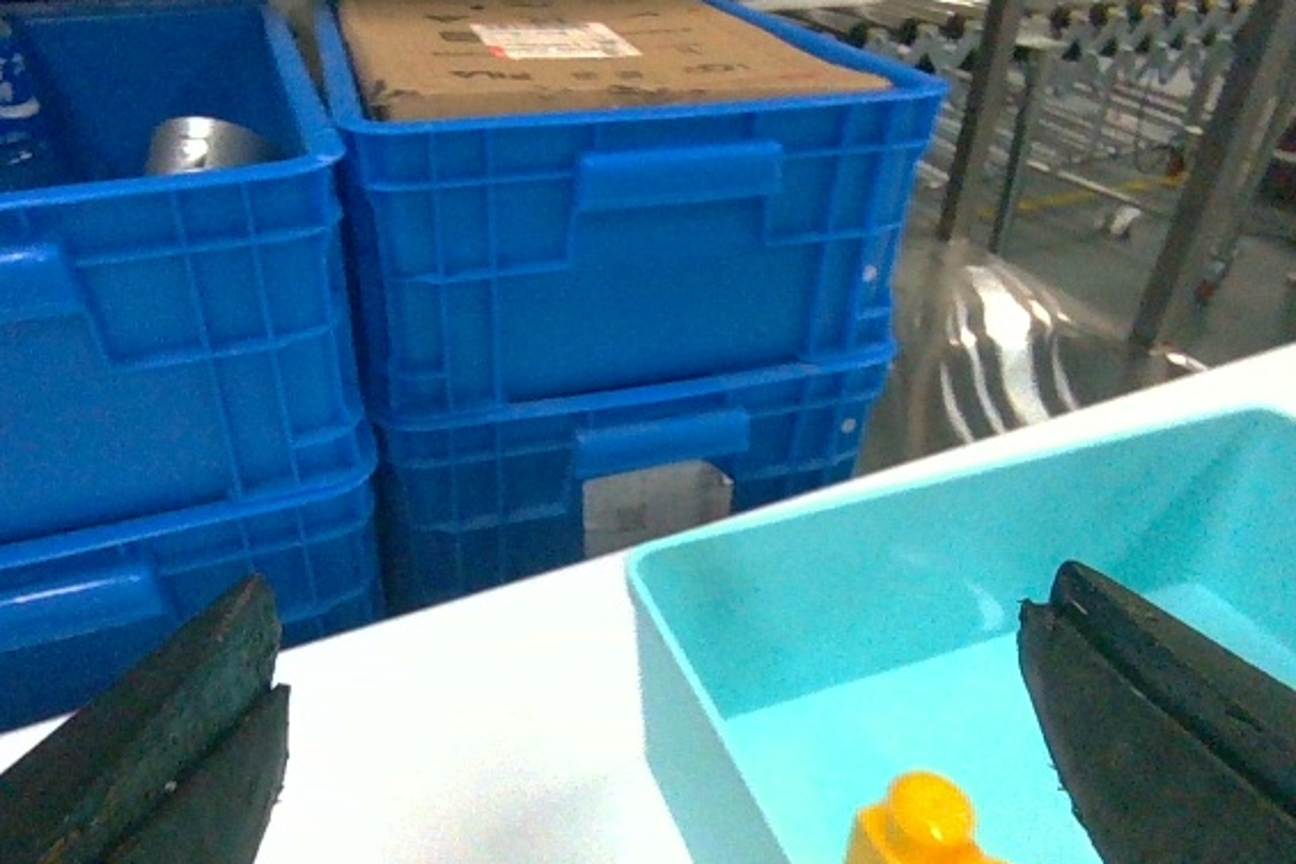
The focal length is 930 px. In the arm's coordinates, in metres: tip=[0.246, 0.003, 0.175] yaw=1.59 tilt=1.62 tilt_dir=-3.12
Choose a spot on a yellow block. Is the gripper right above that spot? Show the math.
Yellow block: at (941, 851)
Going straight down, the gripper lands: below the image
Error right in the image ≈ 0.099 m
Error up in the image ≈ 0.102 m
Image right, in the arm's axes = (cos(yaw), sin(yaw)) = (cos(1.59), sin(1.59)) = (-0.019, 1.000)
Image up, in the arm's axes = (-sin(yaw), cos(yaw)) = (-1.000, -0.019)
Move = error right × image right + error up × image up = 0.099 × (-0.019, 1.000) + 0.102 × (-1.000, -0.019) = (-0.104, 0.097) m
New position = tip + move = (0.246, 0.003) + (-0.104, 0.097) = (0.142, 0.100) m
Distance to move = √((-0.104)² + 0.097²) = 0.142 m
Lined up (within 0.02 m)? 0.142 ≥ 0.02, so no
